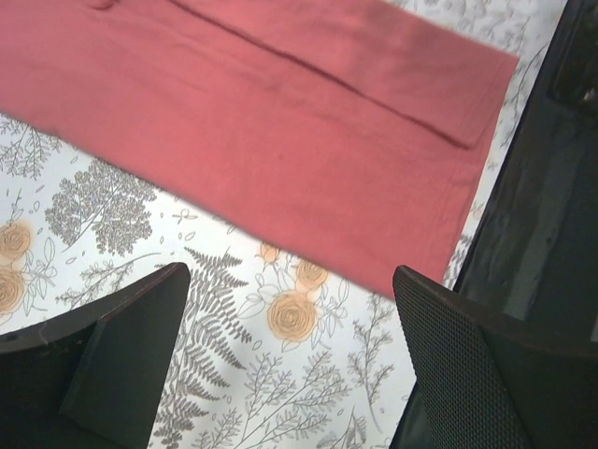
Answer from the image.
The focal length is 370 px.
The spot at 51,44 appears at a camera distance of 0.328 metres.
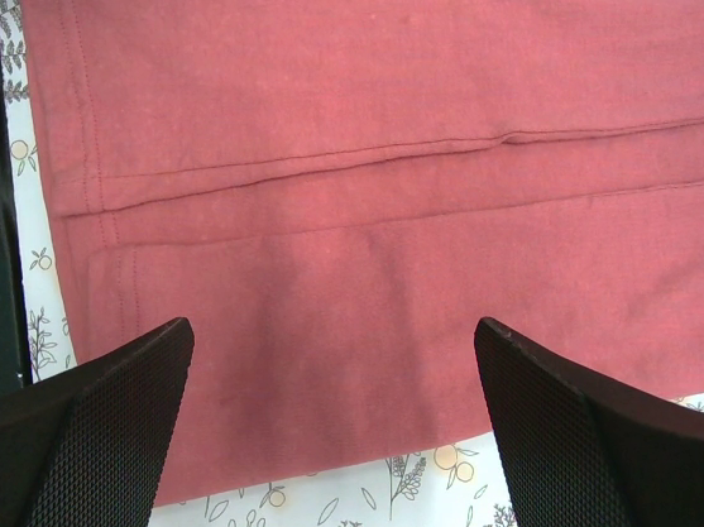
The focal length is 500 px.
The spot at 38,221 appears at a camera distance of 0.214 metres.
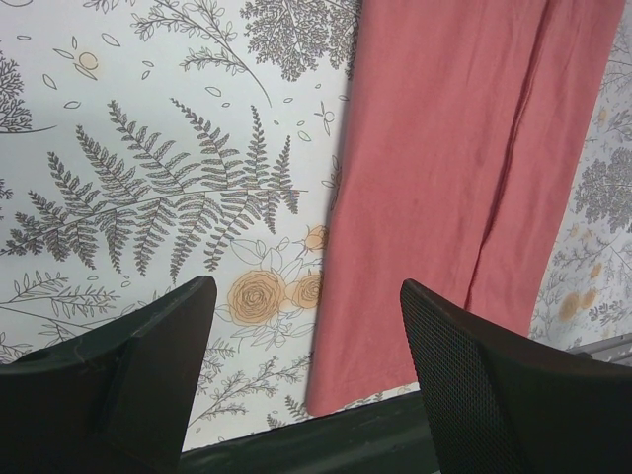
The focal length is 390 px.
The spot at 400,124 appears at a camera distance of 0.263 metres.
